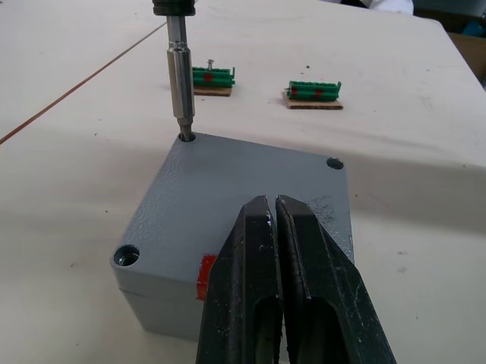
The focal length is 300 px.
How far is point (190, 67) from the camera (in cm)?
11.7
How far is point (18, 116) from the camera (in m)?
0.214
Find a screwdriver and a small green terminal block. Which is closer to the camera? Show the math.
Screwdriver: pixel (176, 33), depth ≈ 10.7 cm
Small green terminal block: pixel (311, 91), depth ≈ 27.0 cm
Depths: 10.7 < 27.0
Closer: screwdriver
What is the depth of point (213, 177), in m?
0.119
